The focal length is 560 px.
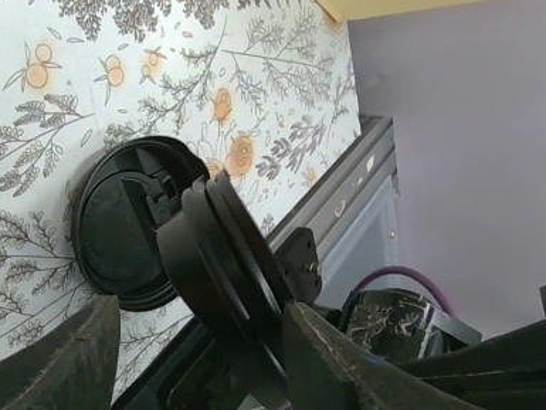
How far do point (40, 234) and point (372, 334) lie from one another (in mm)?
195

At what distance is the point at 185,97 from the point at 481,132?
0.345 meters

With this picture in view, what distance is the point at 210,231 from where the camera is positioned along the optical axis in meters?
0.154

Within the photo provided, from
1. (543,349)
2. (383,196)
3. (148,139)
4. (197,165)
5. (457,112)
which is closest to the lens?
(543,349)

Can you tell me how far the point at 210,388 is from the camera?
365 millimetres

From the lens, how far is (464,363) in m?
0.151

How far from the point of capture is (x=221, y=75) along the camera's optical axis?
14.09 inches

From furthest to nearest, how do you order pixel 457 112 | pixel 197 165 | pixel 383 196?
pixel 383 196, pixel 457 112, pixel 197 165

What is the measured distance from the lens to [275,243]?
0.440m

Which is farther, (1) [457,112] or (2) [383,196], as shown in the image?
(2) [383,196]

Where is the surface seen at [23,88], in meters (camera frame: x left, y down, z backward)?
(0.109, -0.051, -0.235)

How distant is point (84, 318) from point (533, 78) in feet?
1.639

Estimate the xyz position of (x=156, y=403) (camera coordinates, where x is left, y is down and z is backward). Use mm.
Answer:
(72, 123, -332)

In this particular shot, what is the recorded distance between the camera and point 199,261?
0.150 metres

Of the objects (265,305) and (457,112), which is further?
(457,112)

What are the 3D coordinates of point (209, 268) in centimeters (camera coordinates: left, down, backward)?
(1.7, 1.7, -15.0)

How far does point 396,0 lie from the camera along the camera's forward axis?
43.5cm

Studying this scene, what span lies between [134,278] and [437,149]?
15.70 inches

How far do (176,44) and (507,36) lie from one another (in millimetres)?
321

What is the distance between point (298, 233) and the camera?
0.461 m

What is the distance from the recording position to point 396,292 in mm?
342

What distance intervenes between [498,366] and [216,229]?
0.082 m

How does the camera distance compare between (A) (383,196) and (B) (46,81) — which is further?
(A) (383,196)
